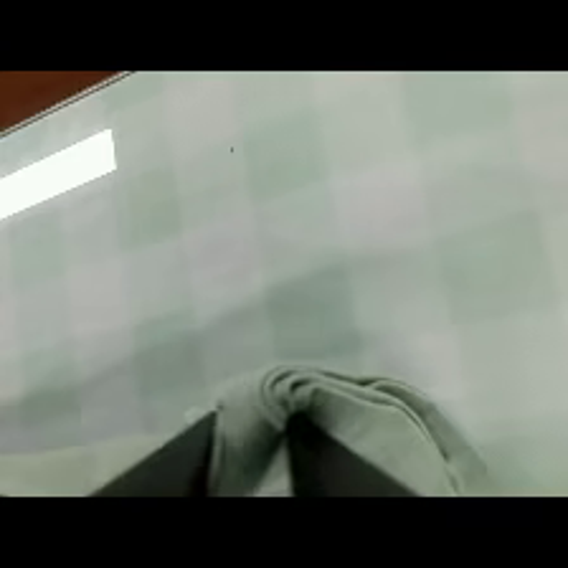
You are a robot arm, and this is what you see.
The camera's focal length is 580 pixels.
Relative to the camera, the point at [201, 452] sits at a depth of 6.4 in.
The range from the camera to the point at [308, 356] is 10.5 in.
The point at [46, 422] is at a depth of 12.8 in.
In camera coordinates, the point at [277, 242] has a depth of 11.0 in.
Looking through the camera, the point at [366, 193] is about 10.3 in away.
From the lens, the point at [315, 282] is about 10.6 in away.
